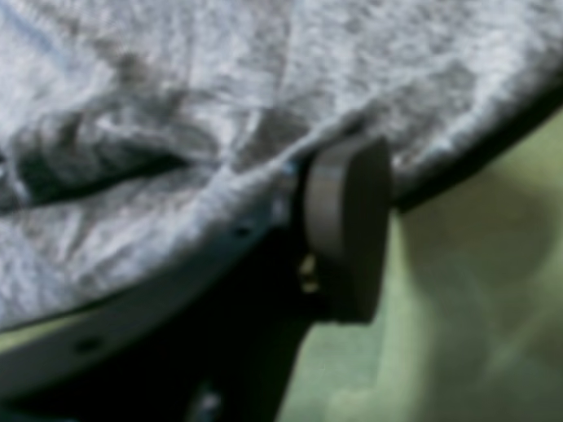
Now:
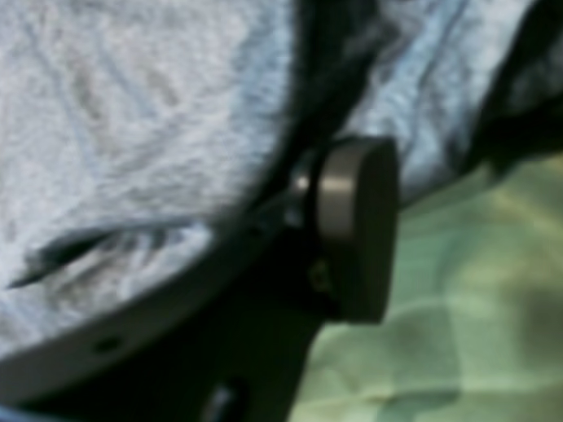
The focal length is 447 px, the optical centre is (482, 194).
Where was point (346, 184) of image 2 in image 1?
moved
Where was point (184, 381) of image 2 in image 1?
on the gripper
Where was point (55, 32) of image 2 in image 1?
out of view
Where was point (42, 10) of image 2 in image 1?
out of view
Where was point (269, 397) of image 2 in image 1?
on the gripper
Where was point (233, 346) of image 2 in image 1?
on the gripper
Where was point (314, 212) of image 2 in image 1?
on the gripper
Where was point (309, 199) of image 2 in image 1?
on the gripper
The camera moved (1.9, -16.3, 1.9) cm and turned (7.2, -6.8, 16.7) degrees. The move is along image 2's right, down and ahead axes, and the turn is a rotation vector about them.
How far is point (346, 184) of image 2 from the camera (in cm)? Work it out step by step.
Match in image 1: it moved, so can't triangulate
Estimated depth: about 8.1 cm
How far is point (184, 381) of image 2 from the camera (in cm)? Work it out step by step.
Match in image 1: it moves with the camera, so can't triangulate
Estimated depth: about 5.7 cm
